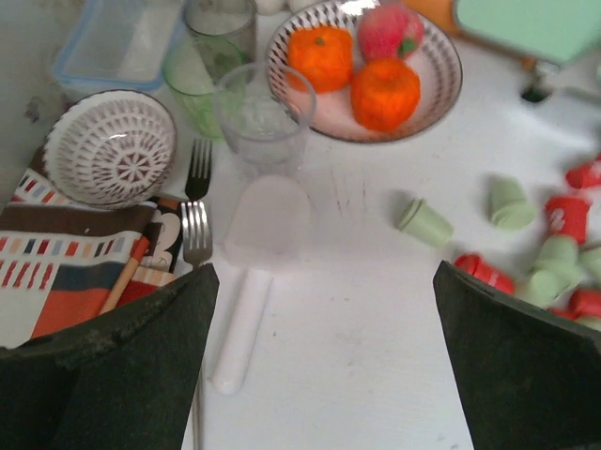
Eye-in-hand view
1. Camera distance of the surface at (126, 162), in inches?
approximately 14.2 in
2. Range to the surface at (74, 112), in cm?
approximately 33.2 cm
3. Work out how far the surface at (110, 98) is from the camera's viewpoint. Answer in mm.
approximately 342 mm
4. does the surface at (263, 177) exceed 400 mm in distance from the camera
nope
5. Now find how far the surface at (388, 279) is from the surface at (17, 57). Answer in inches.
approximately 16.4 in
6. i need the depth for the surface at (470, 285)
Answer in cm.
approximately 11.5 cm
